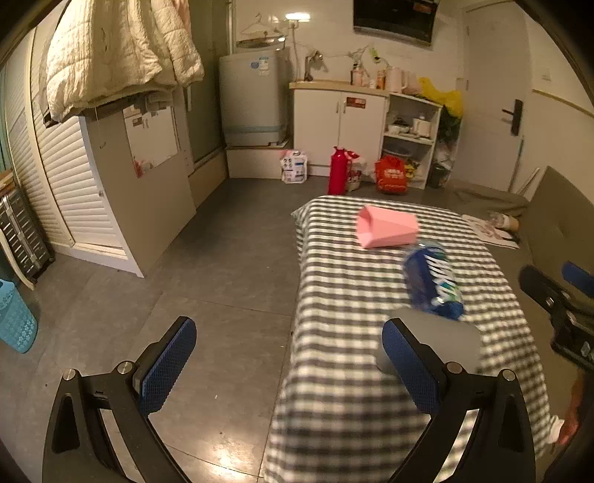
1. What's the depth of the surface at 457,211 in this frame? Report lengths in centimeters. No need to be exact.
Approx. 84 cm
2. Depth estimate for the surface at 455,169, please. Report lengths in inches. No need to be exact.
Approx. 63 in
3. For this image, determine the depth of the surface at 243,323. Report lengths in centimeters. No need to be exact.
Approx. 82 cm
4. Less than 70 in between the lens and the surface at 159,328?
Yes
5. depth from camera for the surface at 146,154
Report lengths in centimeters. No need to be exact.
Approx. 86 cm
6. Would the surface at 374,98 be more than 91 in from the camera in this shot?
No
